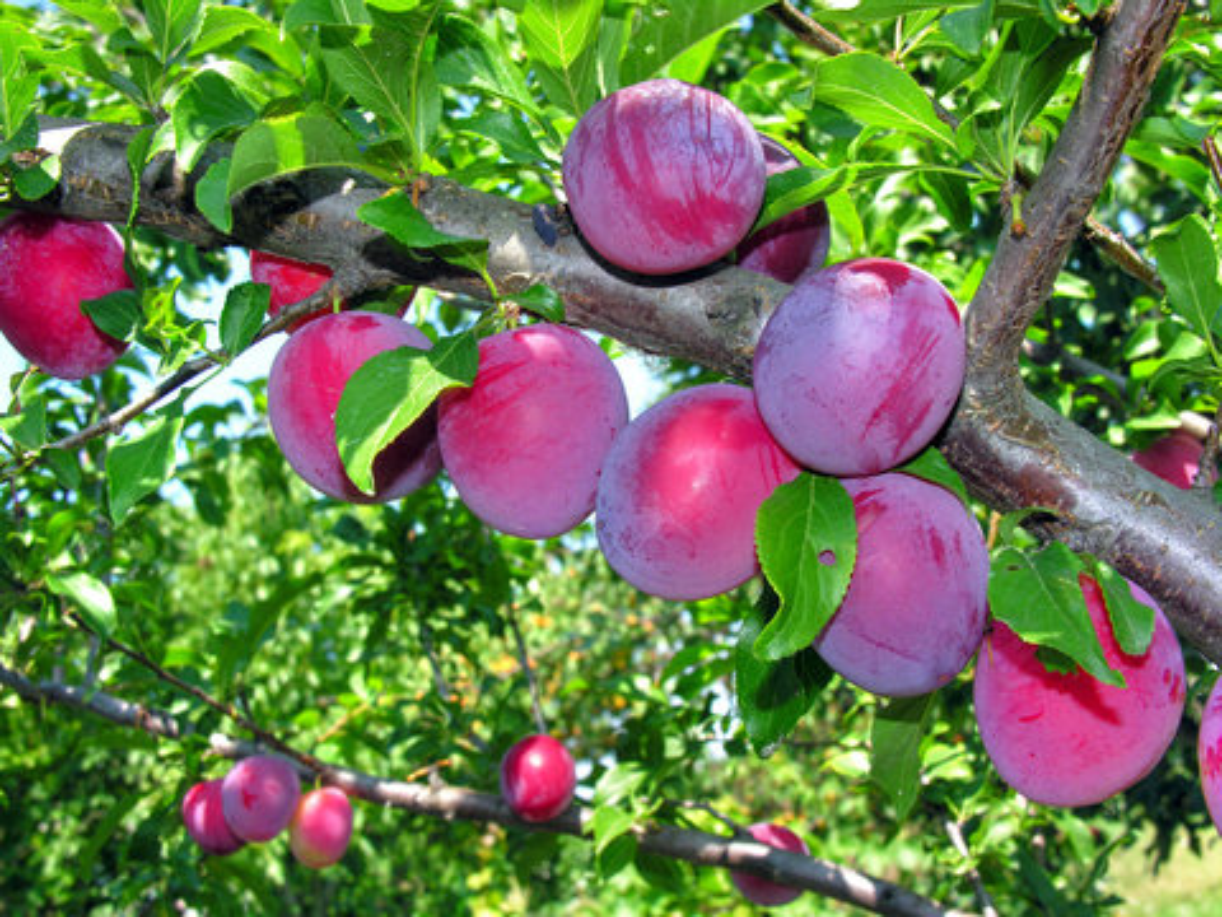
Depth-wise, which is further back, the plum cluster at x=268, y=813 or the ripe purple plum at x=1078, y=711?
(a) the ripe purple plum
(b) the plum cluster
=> b
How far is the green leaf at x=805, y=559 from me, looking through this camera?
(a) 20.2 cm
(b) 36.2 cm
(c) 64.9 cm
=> b
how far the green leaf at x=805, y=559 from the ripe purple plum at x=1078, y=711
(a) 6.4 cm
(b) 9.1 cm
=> b
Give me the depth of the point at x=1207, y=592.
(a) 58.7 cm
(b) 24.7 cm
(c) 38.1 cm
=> c
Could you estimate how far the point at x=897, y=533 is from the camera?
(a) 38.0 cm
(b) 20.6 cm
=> a
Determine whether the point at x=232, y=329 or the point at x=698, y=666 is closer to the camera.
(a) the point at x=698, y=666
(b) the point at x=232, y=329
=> b
